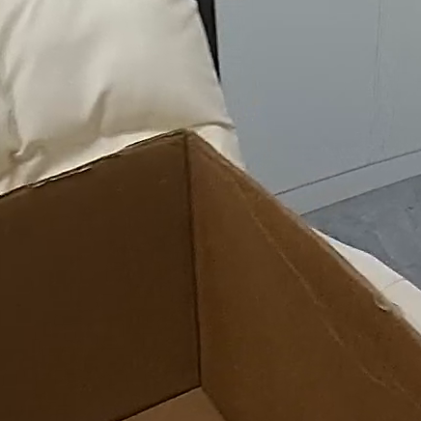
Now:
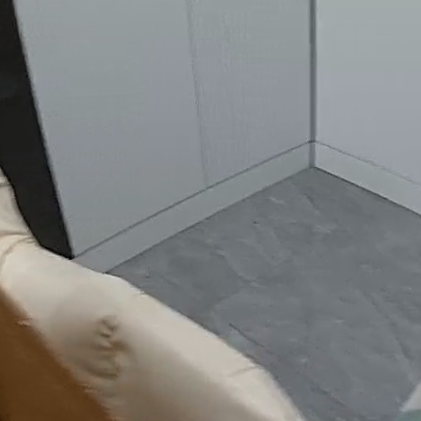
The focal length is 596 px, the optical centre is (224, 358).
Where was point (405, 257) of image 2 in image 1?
out of view
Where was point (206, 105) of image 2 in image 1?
[381, 81]
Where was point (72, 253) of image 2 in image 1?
hidden
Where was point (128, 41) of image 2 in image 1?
[318, 1]
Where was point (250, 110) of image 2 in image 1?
out of view
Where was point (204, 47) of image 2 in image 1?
[388, 22]
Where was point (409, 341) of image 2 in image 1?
out of view
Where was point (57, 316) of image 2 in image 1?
hidden
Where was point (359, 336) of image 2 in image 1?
out of view
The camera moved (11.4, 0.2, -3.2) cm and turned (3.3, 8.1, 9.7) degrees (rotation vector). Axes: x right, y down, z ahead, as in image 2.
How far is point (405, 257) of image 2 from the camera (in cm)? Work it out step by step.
In image 1: out of view, so can't triangulate
Estimated depth ≈ 129.7 cm
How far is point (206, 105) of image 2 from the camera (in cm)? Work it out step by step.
In image 1: (381, 81)
Lens distortion: too large to triangulate
Estimated depth ≈ 125.7 cm
